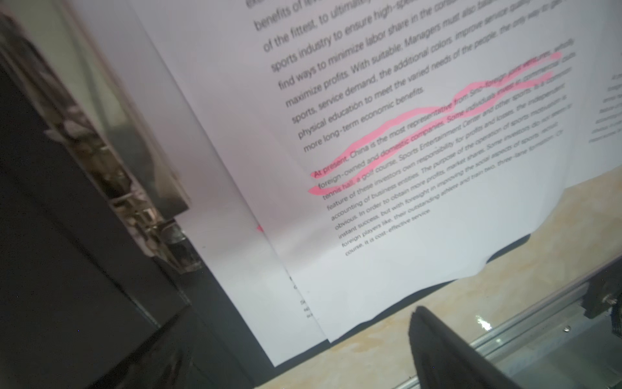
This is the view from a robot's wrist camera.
In this picture, how far from the camera is the point at column 476, row 206?
That's 14.3 cm.
Depth ordering question: the point at column 199, row 333 in front of the point at column 448, row 55 relative to the camera? Answer yes or no.
no
How far away does the point at column 213, row 168 sit from the point where this was shot?
About 9.0 cm from the camera.
